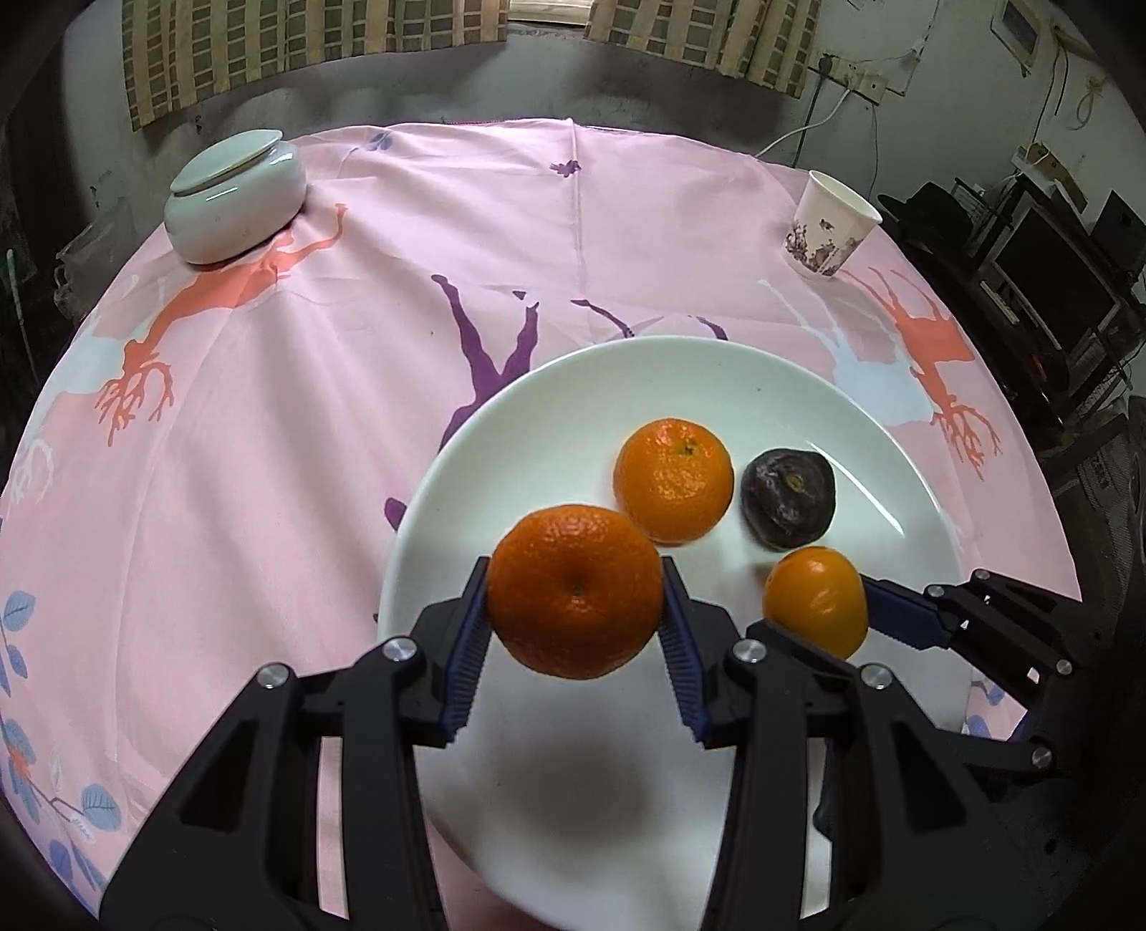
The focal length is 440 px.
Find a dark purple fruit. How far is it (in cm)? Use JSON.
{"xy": [788, 496], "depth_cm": 16.7}
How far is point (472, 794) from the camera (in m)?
0.11
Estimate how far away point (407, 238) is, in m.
0.27
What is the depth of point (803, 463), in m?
0.17
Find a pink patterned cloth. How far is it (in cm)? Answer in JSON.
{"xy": [287, 445], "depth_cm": 17.7}
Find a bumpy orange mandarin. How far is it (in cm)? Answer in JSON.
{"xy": [575, 591], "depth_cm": 9.4}
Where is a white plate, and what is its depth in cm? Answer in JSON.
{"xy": [502, 423], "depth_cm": 16.3}
